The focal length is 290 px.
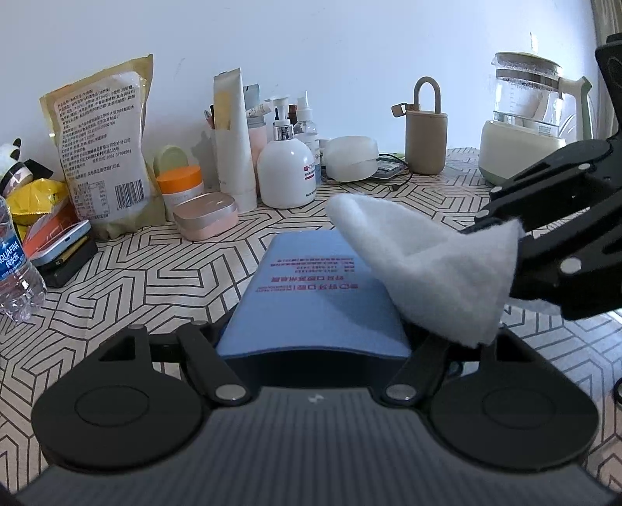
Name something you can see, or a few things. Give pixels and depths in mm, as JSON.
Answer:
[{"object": "folded white wipe cloth", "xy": [428, 265], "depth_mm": 84}, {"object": "table", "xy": [128, 280], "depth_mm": 250}, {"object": "flat blue rectangular container", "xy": [311, 296], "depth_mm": 112}]

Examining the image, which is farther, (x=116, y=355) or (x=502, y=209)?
(x=502, y=209)

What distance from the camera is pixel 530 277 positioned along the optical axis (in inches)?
2.91

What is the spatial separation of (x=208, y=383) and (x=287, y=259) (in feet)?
0.277

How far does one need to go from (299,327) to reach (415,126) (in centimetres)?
46.2

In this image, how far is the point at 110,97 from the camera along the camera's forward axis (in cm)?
26.8

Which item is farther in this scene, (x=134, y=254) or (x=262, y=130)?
(x=262, y=130)

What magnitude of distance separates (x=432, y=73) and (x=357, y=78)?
0.721 ft

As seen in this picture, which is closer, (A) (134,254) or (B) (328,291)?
(B) (328,291)

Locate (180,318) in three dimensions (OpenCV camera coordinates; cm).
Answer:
(-10.4, 5.9, 20.5)

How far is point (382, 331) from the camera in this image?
0.092 m

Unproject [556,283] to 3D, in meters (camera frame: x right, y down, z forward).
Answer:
(0.073, 0.012, 0.064)

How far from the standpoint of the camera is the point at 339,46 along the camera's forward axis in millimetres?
472

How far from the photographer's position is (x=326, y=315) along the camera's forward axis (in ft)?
0.328

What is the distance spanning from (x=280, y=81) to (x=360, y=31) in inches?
8.14

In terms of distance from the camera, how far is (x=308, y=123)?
1.326ft

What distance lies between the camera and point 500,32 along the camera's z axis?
1.943 ft

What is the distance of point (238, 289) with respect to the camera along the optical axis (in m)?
0.235
